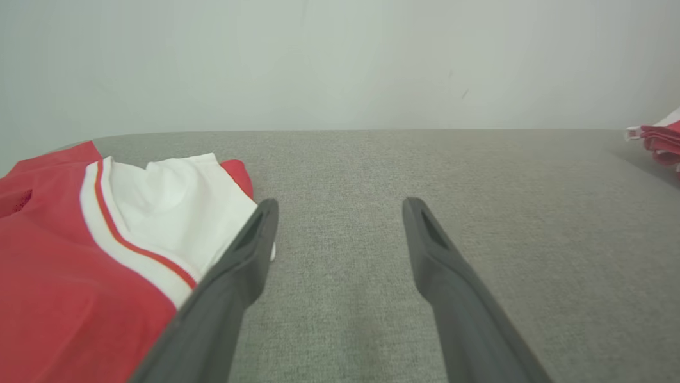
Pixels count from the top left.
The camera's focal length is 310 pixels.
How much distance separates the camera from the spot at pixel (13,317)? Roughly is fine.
11 cm
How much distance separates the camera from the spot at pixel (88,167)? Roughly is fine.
20 cm
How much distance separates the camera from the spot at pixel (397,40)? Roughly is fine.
47 cm
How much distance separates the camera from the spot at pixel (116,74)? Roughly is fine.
46 cm
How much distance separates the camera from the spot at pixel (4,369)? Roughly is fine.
10 cm
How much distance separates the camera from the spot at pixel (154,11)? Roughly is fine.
42 cm
